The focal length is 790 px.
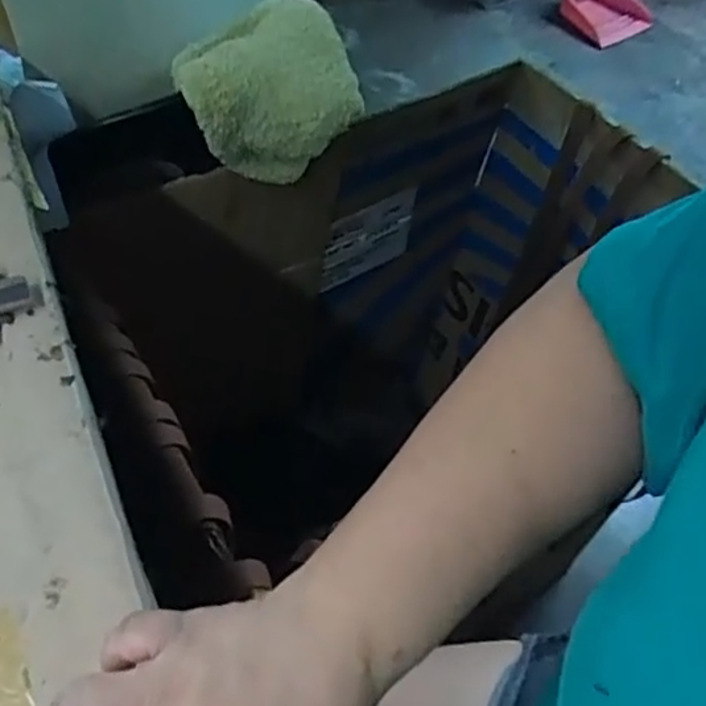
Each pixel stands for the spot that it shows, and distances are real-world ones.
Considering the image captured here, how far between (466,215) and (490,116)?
170 mm

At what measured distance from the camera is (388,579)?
29.2 cm

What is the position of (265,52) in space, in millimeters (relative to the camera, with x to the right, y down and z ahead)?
(-76, -261, 677)

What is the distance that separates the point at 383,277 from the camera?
44.63 inches

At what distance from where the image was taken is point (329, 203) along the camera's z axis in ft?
3.040

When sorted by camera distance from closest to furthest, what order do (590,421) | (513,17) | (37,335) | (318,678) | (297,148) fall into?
(318,678) < (590,421) < (37,335) < (297,148) < (513,17)

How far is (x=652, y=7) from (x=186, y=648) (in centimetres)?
241.8

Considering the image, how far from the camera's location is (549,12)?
2.209m

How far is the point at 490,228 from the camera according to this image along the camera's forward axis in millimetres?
1102

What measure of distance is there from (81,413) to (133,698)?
0.164 meters

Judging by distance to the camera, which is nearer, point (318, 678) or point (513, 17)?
point (318, 678)

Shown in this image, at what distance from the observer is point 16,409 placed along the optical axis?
38.2 cm

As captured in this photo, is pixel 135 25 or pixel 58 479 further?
pixel 135 25

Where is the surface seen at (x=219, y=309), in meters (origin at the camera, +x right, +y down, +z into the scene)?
(-0.172, -0.056, 1.001)

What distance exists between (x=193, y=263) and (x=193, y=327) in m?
0.115

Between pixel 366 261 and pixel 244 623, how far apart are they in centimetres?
82.6

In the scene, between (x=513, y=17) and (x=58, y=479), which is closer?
(x=58, y=479)

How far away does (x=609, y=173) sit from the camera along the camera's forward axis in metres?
0.910

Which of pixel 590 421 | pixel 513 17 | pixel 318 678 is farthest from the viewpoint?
pixel 513 17

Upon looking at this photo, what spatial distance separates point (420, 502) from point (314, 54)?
0.499m

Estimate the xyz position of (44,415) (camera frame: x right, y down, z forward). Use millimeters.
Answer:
(-155, 31, 384)

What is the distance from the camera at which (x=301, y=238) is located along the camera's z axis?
0.948 m

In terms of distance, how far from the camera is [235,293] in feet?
3.227
